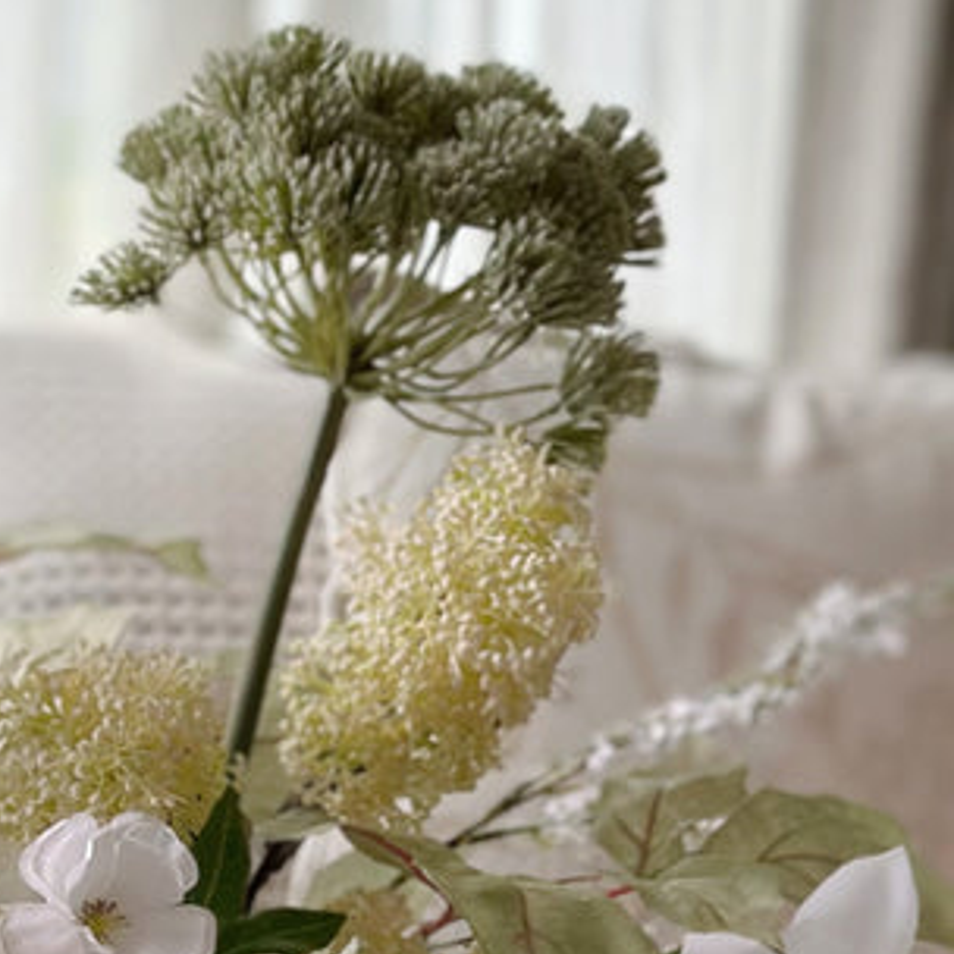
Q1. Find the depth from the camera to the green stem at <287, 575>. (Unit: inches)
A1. About 44.0 in

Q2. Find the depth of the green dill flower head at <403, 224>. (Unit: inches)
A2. About 41.9 in

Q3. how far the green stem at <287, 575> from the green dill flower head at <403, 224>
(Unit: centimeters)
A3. About 9.6 cm

